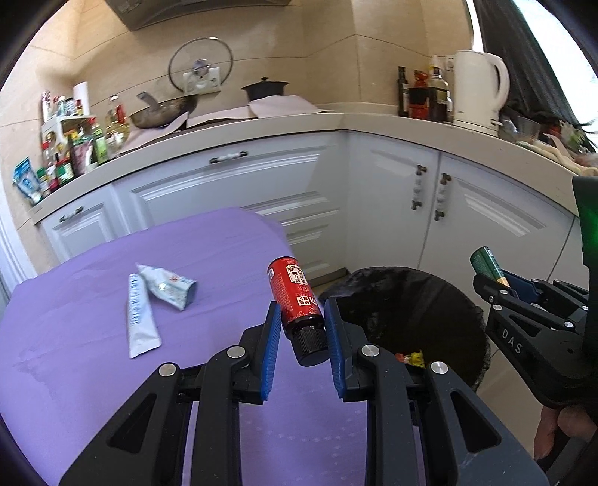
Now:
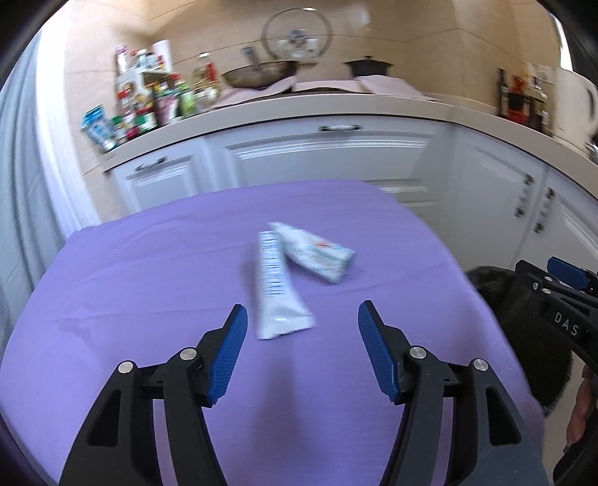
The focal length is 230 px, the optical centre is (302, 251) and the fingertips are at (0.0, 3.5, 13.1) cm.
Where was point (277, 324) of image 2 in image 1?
[138, 346]
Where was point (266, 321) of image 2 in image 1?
[131, 344]
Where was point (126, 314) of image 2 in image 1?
[59, 351]
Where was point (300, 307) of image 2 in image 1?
[153, 332]
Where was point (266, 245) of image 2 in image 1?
[132, 285]
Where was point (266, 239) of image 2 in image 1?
[132, 280]
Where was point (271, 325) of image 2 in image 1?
[134, 347]
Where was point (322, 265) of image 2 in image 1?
[174, 296]
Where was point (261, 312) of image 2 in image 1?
[129, 338]
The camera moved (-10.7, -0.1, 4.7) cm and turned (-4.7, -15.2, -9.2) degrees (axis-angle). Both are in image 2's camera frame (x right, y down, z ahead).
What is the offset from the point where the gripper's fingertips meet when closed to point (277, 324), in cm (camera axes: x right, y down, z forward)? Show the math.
Match in image 1: (138, 346)
Lens distortion: too large to triangulate
Estimated depth ≈ 17.7 cm
Right of the camera ≈ -2.0 cm
Down from the camera ≈ 5.8 cm
Offset = (right, down, depth) - fingertips = (-2.0, 5.8, 17.7) - (0.0, 3.5, 13.1) = (-2.0, 2.3, 4.6) cm
Between the fingers? no
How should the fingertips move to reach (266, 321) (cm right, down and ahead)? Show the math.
Match in image 1: (131, 344)
Lens distortion: too large to triangulate
Estimated depth ≈ 18.0 cm
Right of the camera ≈ -2.9 cm
Down from the camera ≈ 5.7 cm
Offset = (right, down, depth) - fingertips = (-2.9, 5.7, 18.0) - (0.0, 3.5, 13.1) = (-2.9, 2.2, 4.9) cm
Between the fingers? no
